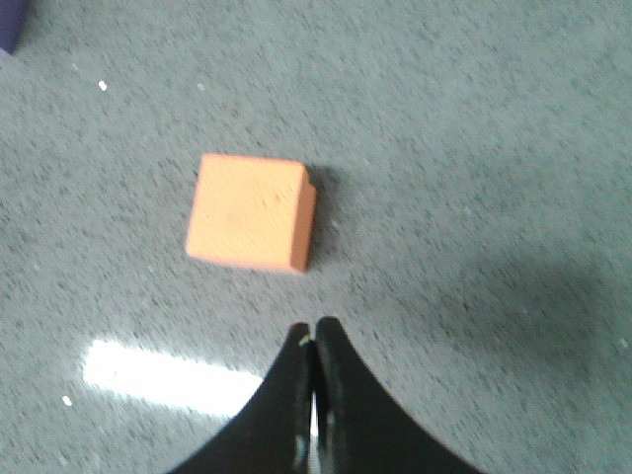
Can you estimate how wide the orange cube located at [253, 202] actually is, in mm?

75 mm

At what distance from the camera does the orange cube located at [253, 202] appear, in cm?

27.2 cm

